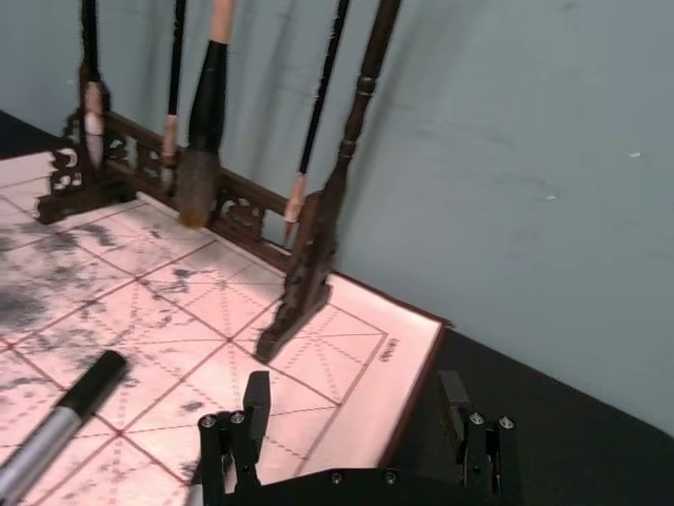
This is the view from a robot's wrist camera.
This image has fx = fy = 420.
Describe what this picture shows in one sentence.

A robot gripper reaches over a table where brushes hang from a dark carved wooden stand on a stained practice sheet with a printed grid, against a pale blue-green wall.

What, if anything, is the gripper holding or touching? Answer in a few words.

Nothing between its fingers

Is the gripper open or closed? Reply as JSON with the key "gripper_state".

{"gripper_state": "open"}

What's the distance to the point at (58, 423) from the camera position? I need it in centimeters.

23 centimeters

